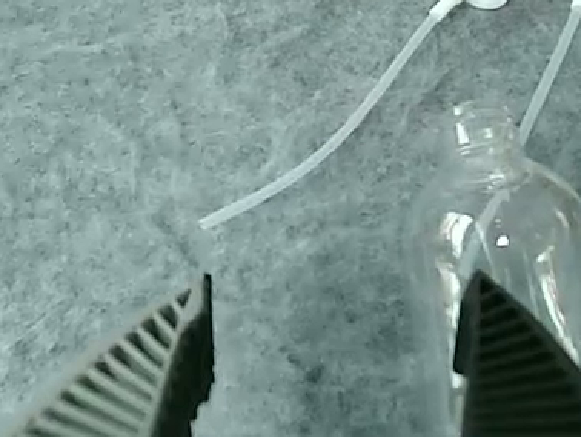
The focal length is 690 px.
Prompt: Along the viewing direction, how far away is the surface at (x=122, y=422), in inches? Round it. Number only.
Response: 4

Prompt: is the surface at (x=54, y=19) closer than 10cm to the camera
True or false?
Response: false

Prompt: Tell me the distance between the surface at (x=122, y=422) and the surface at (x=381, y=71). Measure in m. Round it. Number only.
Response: 0.14

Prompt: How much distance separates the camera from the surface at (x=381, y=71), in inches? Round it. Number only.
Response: 8

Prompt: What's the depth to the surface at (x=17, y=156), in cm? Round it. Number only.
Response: 21

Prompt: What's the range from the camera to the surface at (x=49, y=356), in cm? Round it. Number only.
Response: 19

